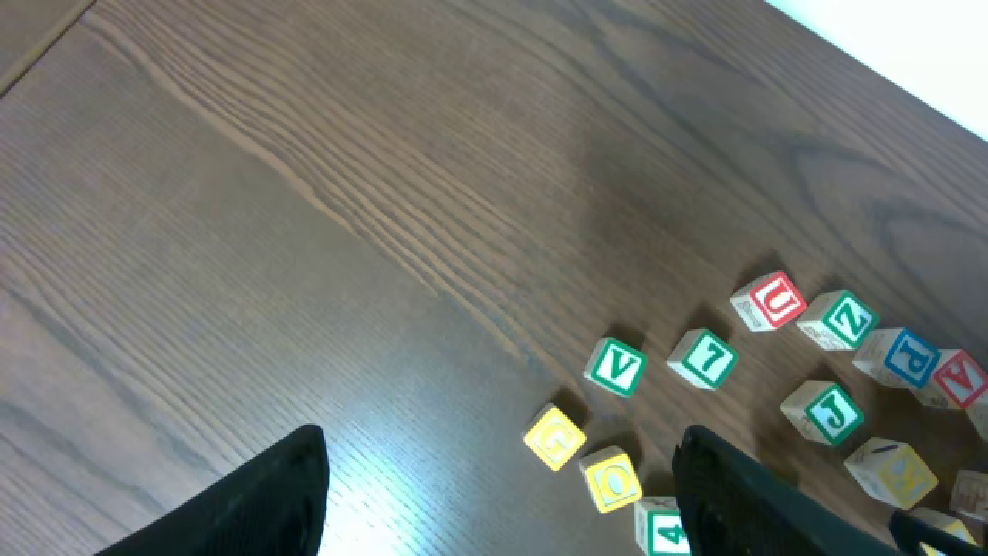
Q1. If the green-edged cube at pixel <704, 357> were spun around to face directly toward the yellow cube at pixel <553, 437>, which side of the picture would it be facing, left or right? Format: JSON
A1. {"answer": "left"}

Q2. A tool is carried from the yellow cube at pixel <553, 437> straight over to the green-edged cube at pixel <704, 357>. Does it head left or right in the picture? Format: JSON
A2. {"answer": "right"}

